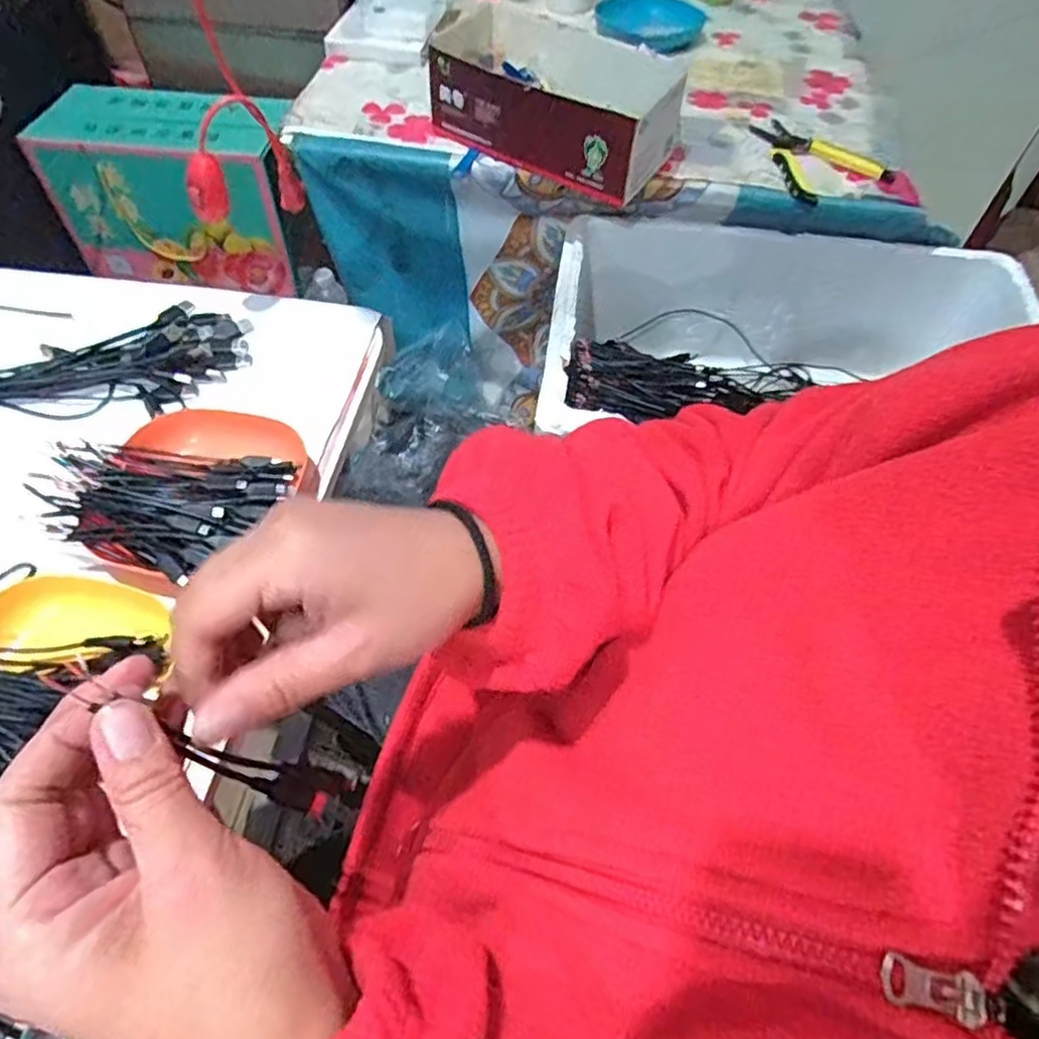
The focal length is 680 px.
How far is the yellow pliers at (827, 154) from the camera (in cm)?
77.8
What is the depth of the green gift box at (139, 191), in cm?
99.7
